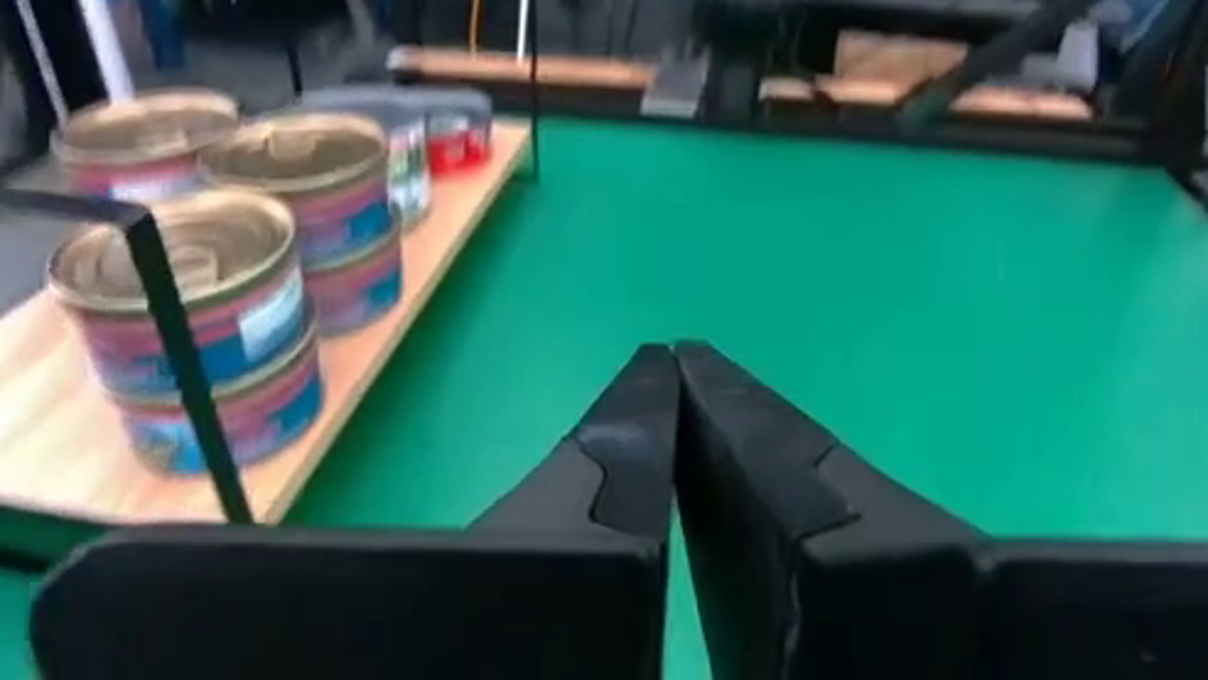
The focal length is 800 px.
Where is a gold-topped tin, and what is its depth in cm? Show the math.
Pixel: (298, 153)
Edges: (202, 153), (386, 153)
Size in pixels = 386 − 202 = 184 px
Physical size ≈ 8.4 cm
Distance from the camera = focal length × physical size ÷ size in pixels = 800 × 8.4 ÷ 184 = 36.5 cm
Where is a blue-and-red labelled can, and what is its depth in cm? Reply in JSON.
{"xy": [128, 143], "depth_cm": 37.5}
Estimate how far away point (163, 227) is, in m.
0.315
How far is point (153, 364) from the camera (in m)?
0.274
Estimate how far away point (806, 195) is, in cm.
61.5
